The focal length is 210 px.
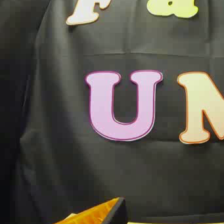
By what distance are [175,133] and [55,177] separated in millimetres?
621

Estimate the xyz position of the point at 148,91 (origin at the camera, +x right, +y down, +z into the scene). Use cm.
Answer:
(14.4, -9.3, 82.3)

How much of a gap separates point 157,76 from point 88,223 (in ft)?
2.527

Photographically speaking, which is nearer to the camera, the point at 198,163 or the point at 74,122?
the point at 198,163

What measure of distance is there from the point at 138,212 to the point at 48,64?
0.878m

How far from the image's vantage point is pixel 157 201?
79.4cm

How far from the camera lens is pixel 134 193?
0.822m

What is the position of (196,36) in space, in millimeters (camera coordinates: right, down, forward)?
(353, -380, 802)

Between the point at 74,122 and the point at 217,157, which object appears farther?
the point at 74,122

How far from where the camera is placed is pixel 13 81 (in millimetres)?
921

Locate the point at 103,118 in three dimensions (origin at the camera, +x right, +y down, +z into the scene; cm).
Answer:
(-3.7, 3.1, 87.4)

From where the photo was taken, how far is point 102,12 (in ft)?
3.080

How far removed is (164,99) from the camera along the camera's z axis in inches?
31.64

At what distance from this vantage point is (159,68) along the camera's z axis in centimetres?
82.9

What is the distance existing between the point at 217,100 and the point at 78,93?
1.954ft

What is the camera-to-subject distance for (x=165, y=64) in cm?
82.3

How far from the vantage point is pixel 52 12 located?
3.353 feet

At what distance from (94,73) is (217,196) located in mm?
795

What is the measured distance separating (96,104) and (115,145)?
8.25 inches

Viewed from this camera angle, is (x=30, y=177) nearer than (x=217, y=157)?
No

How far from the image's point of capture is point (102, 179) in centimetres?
87.0
